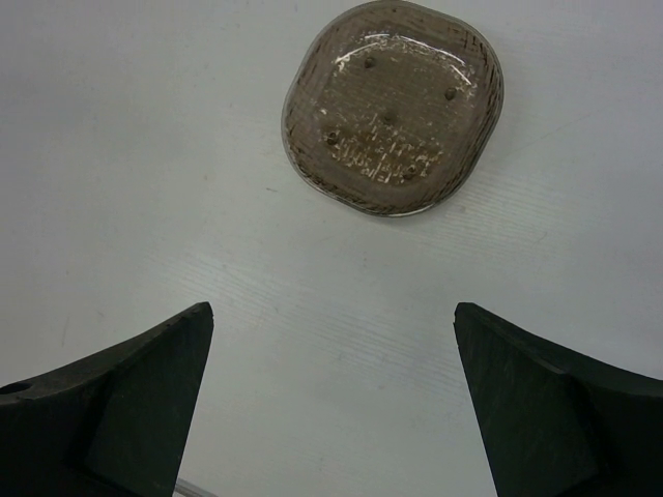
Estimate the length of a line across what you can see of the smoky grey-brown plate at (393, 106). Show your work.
Actual span ≈ 14.3 cm
Opposite edges: (302, 62), (482, 151)
Span in pixels = √((482 − 302)² + (151 − 62)²) = 201 px
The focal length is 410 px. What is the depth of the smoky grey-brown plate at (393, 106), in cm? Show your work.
Depth = focal length × actual span / span in pixels = 410 × 14.3 / 201 = 29.2 cm
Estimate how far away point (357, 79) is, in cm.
29.4
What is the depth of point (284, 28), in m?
0.330
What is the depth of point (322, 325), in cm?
32.7
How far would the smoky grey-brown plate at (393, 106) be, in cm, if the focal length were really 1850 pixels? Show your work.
Depth = focal length × actual span / span in pixels = 1850 × 14.3 / 201 = 131.6 cm
